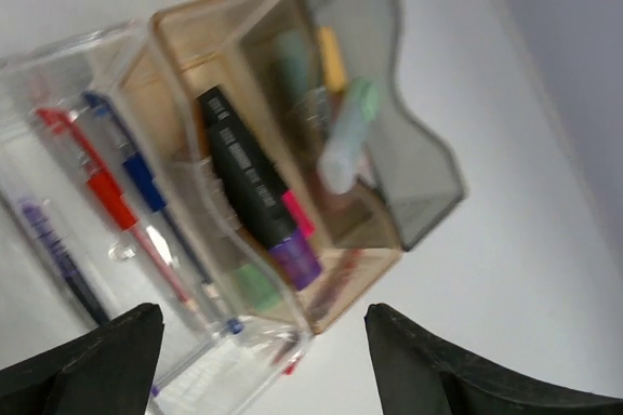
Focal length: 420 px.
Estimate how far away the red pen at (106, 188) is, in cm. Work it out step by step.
Real size ≈ 13.6 cm
Edge pixels: (50, 108), (204, 328)
Apparent size = sqrt((204 - 50)^2 + (328 - 108)^2) = 269 px
Distance from the camera = focal length * real size / apparent size = 420 * 13.6 / 269 = 21.2 cm
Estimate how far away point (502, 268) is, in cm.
44.1
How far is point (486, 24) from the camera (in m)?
0.430
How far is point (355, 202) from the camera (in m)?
0.270
